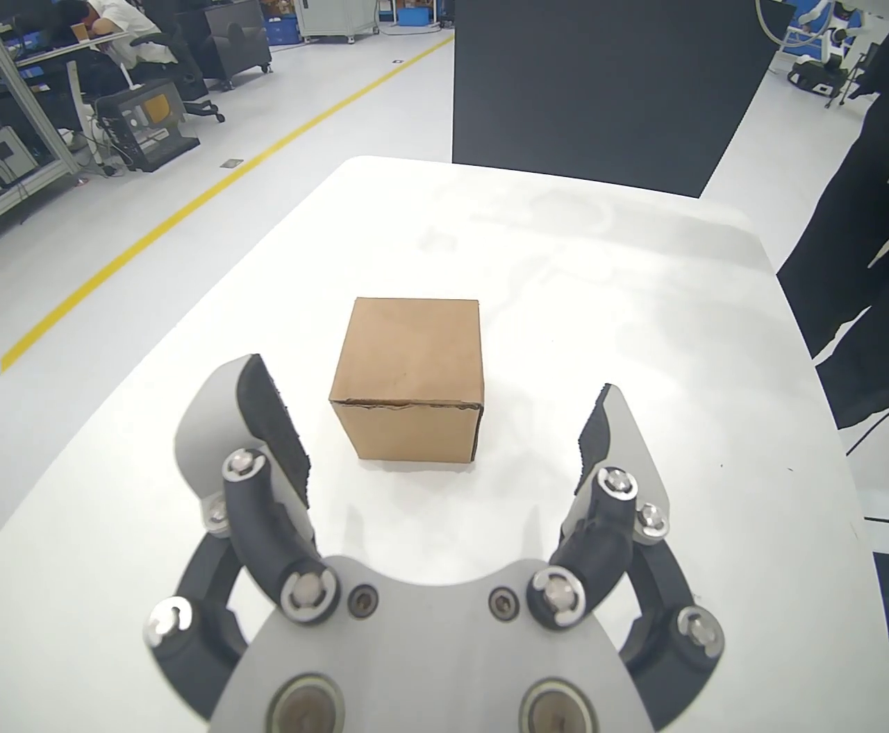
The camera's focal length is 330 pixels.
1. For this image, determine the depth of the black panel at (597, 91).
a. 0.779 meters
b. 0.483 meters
a.
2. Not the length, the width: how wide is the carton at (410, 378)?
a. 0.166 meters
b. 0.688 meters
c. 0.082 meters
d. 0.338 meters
c.
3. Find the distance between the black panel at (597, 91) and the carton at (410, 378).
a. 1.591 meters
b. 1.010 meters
b.
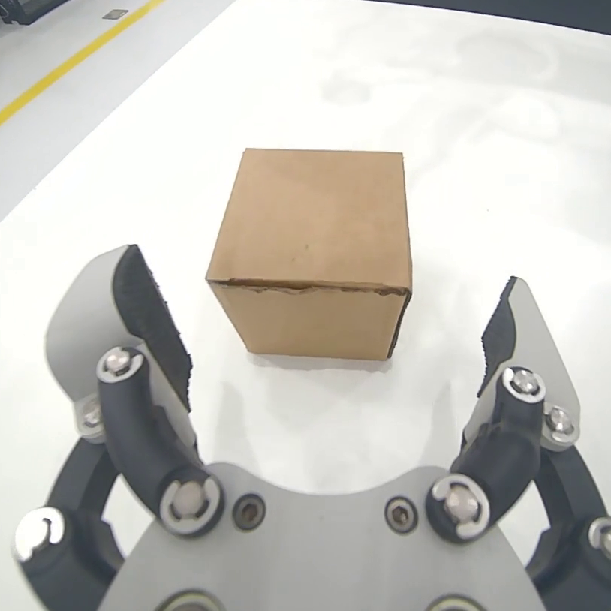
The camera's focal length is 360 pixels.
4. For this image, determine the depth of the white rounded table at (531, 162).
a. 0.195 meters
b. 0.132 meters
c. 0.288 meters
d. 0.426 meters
c.
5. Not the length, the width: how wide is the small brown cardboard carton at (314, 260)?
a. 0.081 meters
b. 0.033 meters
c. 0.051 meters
a.
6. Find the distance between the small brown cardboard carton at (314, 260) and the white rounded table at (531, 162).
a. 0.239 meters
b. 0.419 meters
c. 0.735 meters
a.
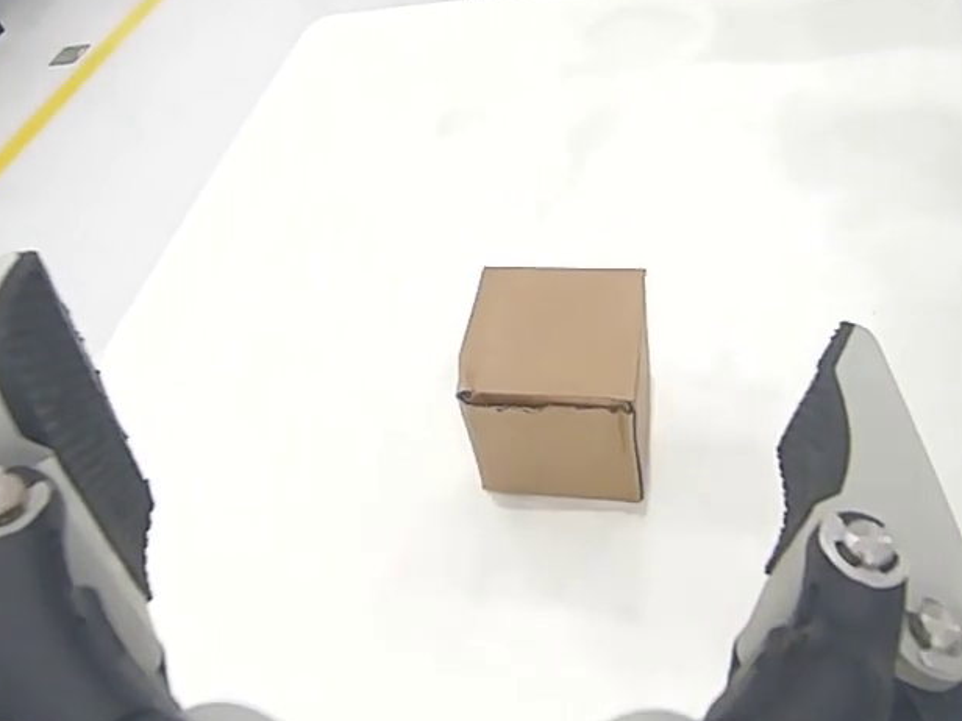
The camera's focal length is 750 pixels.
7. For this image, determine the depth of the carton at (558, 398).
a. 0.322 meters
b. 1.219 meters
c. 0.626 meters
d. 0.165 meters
a.
